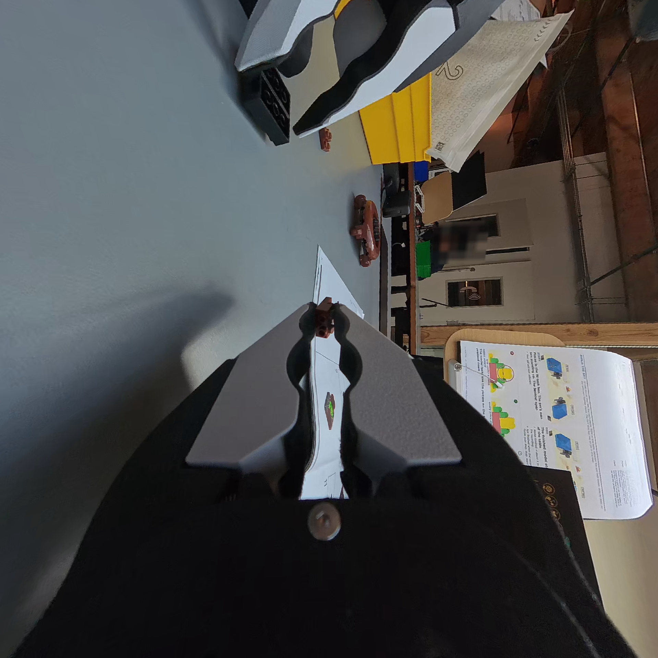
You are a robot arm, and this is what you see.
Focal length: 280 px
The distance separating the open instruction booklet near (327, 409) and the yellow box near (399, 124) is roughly 17 inches.
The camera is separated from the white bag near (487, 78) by 17 inches.
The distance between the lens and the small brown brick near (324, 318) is 5 inches.
